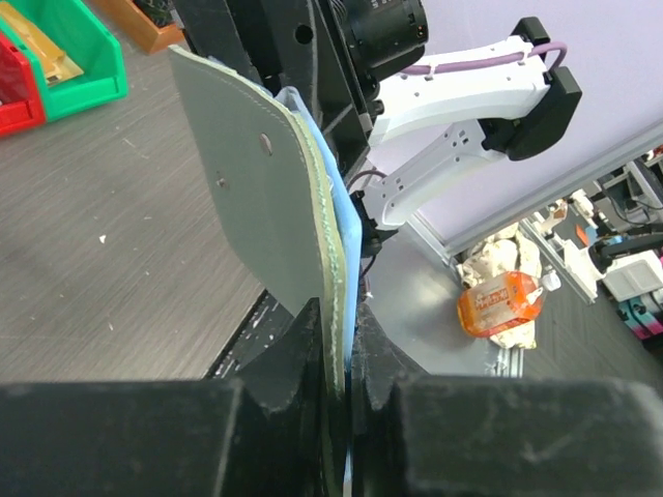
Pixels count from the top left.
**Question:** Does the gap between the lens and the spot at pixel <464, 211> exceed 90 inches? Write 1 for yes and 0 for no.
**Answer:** 0

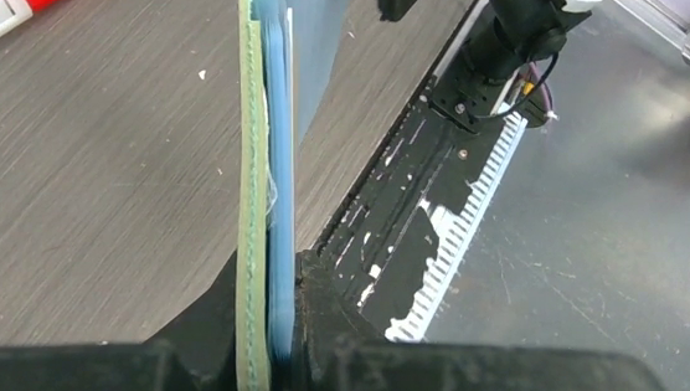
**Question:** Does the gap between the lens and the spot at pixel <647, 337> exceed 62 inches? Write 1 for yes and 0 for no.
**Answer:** 0

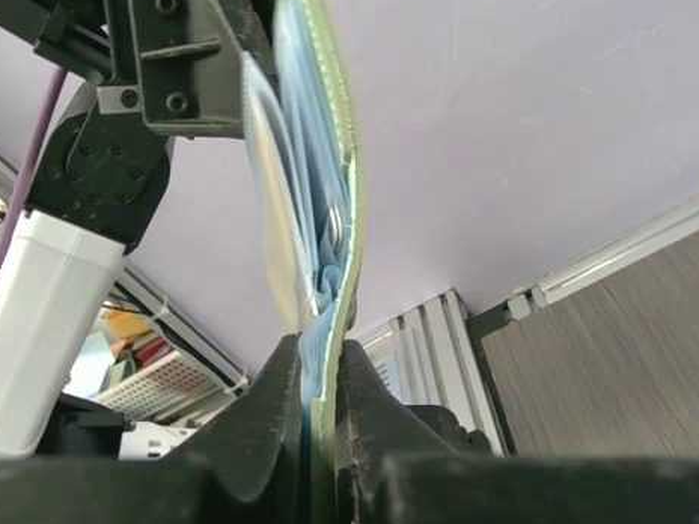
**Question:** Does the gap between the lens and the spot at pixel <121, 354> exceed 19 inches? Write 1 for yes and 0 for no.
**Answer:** 1

